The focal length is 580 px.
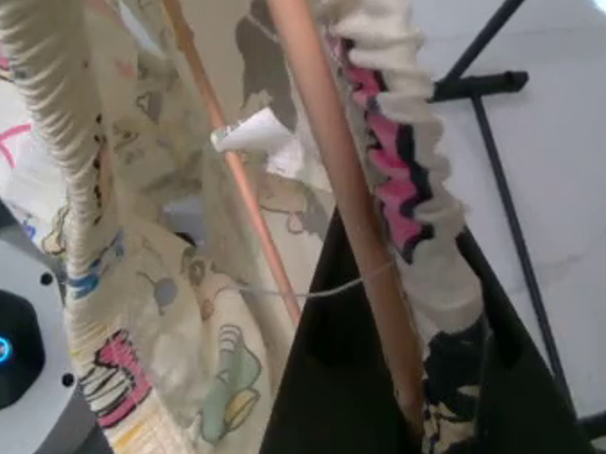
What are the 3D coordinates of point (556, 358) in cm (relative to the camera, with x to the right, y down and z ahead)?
(49.2, 25.6, 109.9)

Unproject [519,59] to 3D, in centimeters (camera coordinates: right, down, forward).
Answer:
(47.8, -37.1, 123.8)

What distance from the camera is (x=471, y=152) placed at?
1.172 metres

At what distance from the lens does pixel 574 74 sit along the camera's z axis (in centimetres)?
125.0

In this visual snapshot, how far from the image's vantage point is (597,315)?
1.138 metres

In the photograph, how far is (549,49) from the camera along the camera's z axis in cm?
125.5

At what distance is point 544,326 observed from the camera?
43.72 inches

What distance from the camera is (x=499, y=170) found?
1.166m

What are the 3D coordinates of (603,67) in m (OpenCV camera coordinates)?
(0.689, -0.367, 1.267)

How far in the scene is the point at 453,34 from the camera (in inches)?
48.24

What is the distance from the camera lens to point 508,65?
1.231 meters

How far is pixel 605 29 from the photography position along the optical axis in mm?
1289
